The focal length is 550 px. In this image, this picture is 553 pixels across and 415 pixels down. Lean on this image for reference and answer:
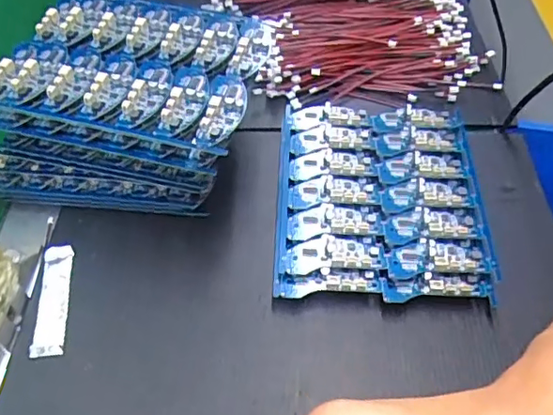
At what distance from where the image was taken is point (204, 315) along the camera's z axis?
362 mm

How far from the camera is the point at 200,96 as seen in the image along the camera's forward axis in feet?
1.138

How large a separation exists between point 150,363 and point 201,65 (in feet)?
0.649

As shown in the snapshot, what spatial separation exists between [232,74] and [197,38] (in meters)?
0.044

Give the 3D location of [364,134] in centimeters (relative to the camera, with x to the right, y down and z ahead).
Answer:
(6.9, -5.7, 42.7)

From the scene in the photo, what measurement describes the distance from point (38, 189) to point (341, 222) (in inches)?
8.67

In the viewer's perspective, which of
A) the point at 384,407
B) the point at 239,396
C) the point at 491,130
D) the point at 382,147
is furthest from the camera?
the point at 491,130

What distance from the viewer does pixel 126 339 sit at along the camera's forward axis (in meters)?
0.349

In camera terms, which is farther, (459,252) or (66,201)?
(66,201)

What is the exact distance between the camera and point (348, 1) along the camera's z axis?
0.546 metres

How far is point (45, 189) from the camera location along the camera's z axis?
1.297 ft

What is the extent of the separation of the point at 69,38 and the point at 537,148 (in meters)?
0.960

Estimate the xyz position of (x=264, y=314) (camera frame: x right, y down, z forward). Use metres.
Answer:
(-0.008, 0.070, 0.365)

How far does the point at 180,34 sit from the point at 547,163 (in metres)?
0.918

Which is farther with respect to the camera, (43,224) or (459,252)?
(43,224)

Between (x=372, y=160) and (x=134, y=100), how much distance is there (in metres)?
0.180

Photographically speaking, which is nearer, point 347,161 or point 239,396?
point 239,396

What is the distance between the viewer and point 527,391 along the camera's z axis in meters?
0.210

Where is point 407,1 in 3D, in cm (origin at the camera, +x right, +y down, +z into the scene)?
(13.4, -21.1, 55.5)

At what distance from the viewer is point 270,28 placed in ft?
1.677

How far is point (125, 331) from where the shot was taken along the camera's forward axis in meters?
0.352

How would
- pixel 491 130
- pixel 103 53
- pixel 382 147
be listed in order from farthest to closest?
pixel 491 130, pixel 382 147, pixel 103 53

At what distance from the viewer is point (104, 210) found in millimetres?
403
